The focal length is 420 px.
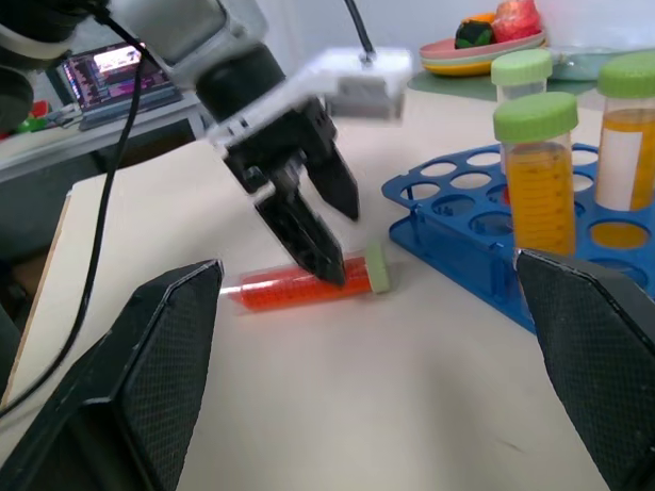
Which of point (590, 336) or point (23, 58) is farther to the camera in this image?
point (23, 58)

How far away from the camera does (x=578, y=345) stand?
0.248 feet

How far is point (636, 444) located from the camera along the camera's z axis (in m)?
0.062

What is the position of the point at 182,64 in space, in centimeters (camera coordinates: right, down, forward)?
(-7.7, -9.7, 22.3)

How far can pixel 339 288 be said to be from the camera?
27.1cm

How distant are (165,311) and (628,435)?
7.5 cm

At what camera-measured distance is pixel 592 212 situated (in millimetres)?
229

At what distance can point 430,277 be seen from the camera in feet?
0.929

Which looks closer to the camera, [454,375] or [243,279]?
[454,375]

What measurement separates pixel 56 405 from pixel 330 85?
0.181 m

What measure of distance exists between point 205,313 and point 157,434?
0.091 ft

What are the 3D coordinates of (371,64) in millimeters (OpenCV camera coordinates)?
(21, -86, 200)

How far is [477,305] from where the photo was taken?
254 millimetres

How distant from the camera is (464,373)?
0.214 m

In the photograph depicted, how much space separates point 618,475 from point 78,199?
0.683 m

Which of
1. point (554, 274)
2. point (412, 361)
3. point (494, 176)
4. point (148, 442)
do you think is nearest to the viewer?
point (148, 442)

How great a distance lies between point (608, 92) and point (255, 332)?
23.6 centimetres

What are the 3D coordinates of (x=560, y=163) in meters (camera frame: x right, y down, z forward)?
(0.097, -0.034, 0.175)

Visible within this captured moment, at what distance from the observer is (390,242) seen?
1.078ft

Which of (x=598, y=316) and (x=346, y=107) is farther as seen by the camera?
(x=346, y=107)

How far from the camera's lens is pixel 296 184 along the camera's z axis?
0.239m

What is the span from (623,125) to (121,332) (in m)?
0.233

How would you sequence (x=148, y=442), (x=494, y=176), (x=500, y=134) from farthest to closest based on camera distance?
(x=494, y=176) → (x=500, y=134) → (x=148, y=442)
